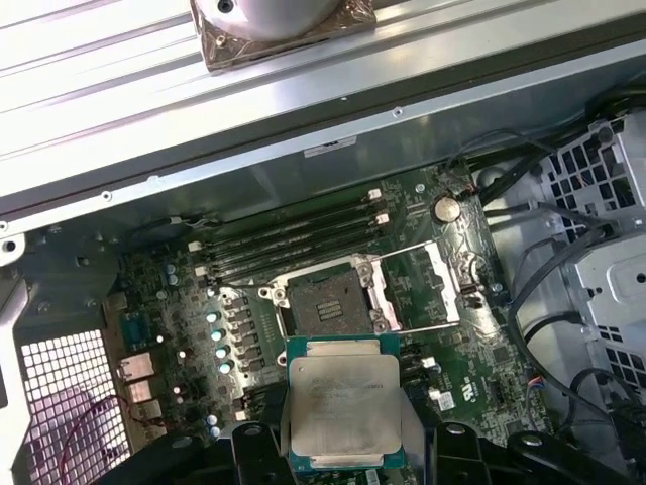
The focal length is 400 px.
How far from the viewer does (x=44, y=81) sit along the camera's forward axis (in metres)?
0.352

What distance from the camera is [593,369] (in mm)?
304

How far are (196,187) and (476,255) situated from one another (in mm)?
222

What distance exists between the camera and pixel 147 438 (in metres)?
0.301

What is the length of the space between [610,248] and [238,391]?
27.8 centimetres

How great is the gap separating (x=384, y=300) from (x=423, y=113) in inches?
6.55

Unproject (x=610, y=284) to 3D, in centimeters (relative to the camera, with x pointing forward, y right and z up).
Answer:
(23.9, 17.4, -2.3)

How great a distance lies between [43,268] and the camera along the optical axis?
0.211 metres

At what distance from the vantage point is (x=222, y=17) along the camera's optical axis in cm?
33.5

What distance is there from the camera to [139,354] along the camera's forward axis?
0.971 feet

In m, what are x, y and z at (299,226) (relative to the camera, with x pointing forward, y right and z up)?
(0.327, -0.017, 0.016)

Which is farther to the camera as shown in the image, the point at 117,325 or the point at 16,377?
the point at 117,325

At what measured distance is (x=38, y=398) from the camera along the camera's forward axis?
0.712 ft

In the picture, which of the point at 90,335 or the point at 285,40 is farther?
the point at 285,40

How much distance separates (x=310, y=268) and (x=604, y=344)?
0.245 meters

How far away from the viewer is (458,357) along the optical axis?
317 millimetres

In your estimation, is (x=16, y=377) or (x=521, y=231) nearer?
(x=16, y=377)
